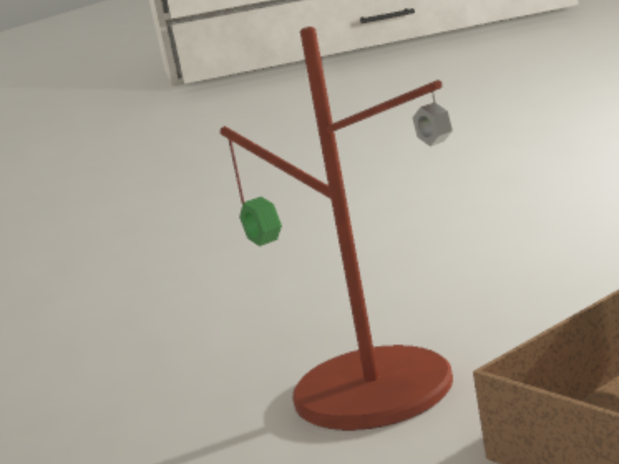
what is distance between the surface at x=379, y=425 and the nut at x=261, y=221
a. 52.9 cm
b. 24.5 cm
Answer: b
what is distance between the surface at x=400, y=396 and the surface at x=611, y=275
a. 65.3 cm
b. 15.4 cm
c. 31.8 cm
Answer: c
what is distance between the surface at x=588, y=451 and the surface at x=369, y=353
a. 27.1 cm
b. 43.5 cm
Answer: a
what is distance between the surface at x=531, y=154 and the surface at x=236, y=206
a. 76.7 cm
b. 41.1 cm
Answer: b
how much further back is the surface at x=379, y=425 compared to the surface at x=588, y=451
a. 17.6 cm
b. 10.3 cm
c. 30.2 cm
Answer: a
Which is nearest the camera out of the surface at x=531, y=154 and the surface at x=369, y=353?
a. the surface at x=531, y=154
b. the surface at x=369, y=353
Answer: b
